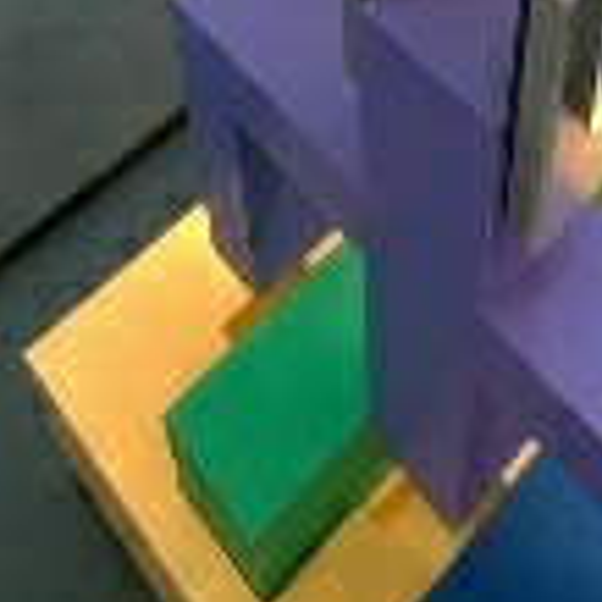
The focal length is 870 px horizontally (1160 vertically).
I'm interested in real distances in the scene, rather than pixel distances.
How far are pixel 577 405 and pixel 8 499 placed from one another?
0.745 feet

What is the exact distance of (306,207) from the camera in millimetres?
234

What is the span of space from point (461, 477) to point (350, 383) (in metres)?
0.05

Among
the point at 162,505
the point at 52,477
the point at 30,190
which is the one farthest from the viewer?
the point at 30,190

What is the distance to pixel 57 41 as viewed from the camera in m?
0.36

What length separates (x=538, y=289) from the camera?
15.3 cm

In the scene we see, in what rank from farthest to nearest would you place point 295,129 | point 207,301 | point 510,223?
1. point 207,301
2. point 295,129
3. point 510,223

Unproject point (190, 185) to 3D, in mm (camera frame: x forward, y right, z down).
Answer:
(375, -46, -37)

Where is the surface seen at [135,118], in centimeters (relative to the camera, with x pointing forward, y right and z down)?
(37.5, -6.8, -5.8)

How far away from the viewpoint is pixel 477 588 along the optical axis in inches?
7.74

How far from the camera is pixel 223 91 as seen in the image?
0.20m

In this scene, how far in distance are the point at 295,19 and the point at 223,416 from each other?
0.257ft

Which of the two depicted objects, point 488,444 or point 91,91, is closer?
point 488,444

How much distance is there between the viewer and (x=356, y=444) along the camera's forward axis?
22.7cm

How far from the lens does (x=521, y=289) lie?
0.503 ft

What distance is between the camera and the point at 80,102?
1.196 ft

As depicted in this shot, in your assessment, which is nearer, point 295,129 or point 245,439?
point 295,129

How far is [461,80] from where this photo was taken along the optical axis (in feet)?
0.43

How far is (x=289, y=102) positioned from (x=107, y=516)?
15.8cm

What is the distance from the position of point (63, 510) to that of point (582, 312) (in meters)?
0.21

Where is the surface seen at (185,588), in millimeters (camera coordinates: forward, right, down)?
(234, -30, 57)

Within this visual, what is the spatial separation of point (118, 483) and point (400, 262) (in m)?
0.12
